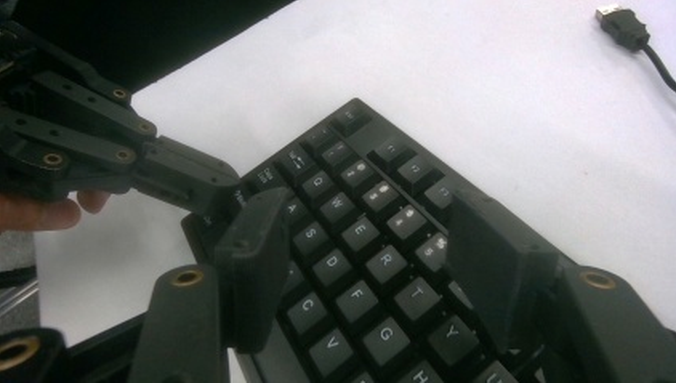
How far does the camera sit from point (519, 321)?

7.2 cm

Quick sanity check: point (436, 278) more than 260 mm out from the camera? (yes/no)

No

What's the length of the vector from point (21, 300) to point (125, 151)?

125.3 cm

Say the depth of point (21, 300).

101.7 cm

